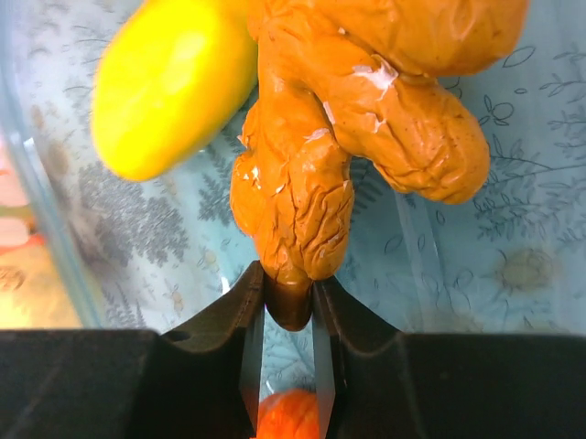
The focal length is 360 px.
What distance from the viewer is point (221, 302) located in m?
0.098

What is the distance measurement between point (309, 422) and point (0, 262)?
21.0 cm

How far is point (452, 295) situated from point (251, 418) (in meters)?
0.116

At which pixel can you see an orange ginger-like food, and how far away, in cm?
(311, 183), 10.1 cm

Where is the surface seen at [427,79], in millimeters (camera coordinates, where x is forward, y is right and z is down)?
(83, 31, -33)

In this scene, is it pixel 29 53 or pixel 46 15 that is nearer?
pixel 46 15

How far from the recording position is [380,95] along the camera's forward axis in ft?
0.272

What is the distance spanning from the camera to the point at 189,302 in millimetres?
276

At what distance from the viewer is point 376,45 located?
82 mm

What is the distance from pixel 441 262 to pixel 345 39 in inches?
4.47

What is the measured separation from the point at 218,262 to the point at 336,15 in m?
0.186

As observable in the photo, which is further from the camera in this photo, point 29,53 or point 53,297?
point 29,53

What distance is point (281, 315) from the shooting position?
5.01 inches

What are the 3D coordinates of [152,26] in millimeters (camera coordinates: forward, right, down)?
(140, -55, -78)

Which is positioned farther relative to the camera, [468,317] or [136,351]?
[468,317]

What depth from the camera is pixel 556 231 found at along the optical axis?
0.137 m

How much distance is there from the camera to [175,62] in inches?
5.55

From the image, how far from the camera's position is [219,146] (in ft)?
0.695
